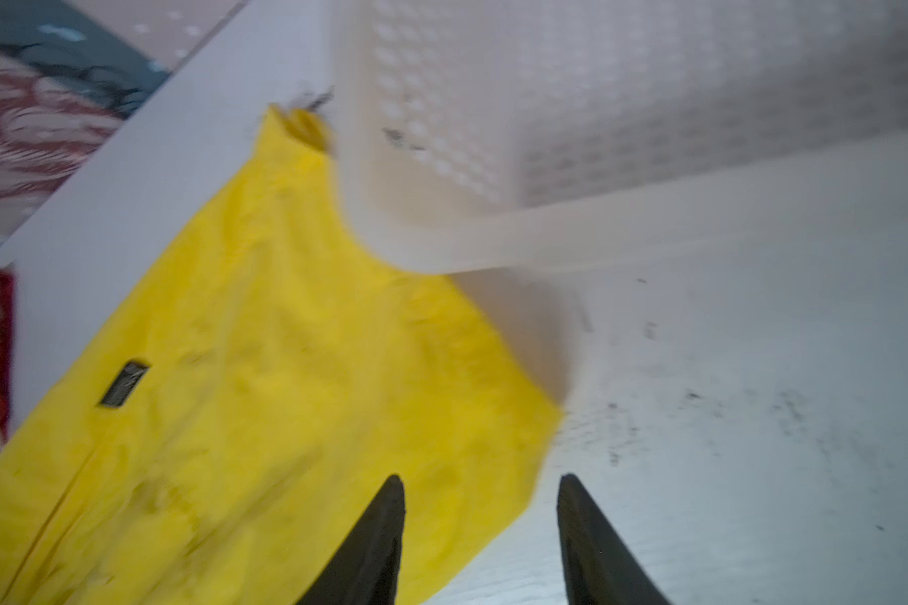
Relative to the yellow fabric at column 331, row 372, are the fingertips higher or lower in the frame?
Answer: lower
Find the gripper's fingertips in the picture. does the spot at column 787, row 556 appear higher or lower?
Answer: lower
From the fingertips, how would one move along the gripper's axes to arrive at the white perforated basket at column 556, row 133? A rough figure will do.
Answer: 2 in right, 3 in up and 6 in forward
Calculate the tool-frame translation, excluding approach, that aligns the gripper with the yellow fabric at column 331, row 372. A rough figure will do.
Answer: 4 in left and 2 in down
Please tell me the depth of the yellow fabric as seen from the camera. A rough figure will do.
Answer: 9 in
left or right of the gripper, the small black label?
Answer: left
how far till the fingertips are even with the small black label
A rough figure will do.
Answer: 6 in
